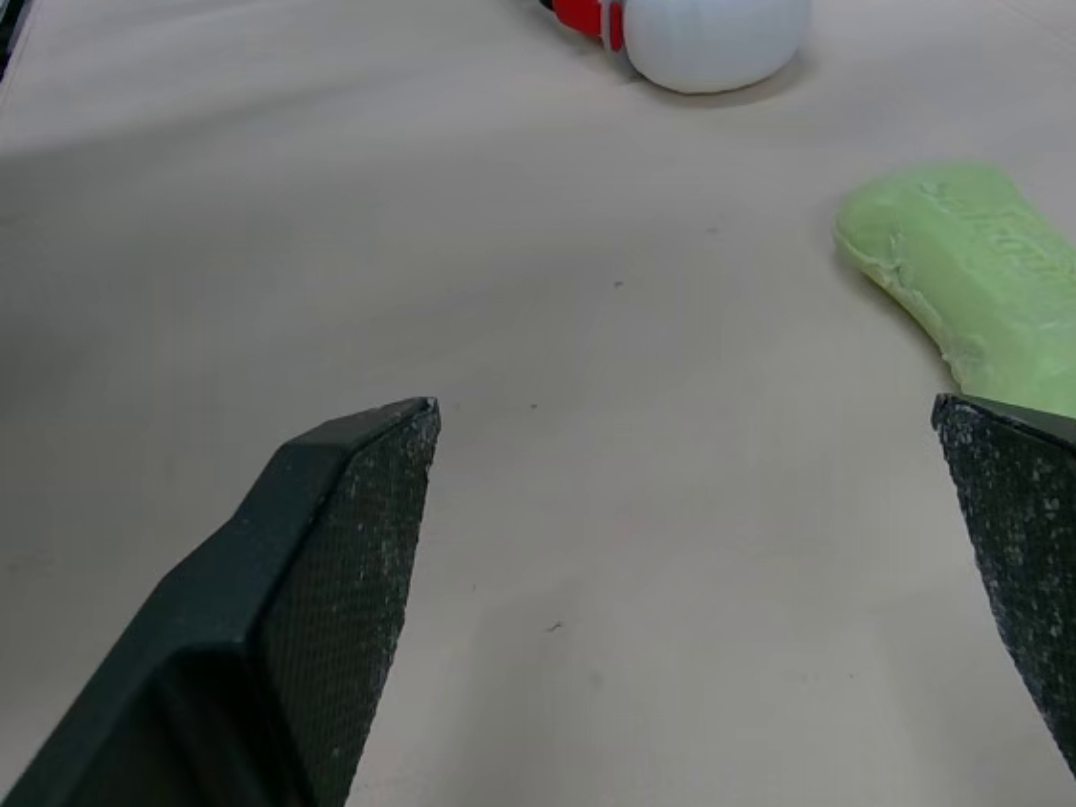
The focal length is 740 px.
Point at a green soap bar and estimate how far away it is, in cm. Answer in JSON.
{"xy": [1032, 328], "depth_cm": 15.4}
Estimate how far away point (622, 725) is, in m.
0.120
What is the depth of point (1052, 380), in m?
0.146
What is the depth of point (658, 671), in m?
0.125
